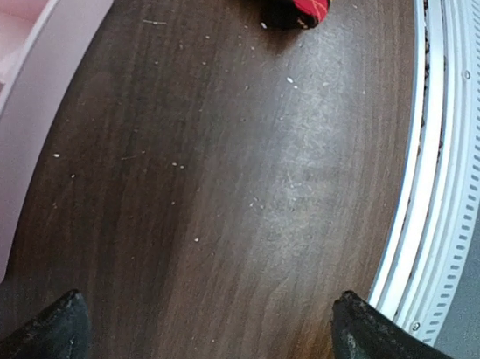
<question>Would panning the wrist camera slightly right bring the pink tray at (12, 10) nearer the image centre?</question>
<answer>no</answer>
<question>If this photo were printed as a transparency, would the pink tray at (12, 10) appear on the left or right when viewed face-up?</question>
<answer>left</answer>
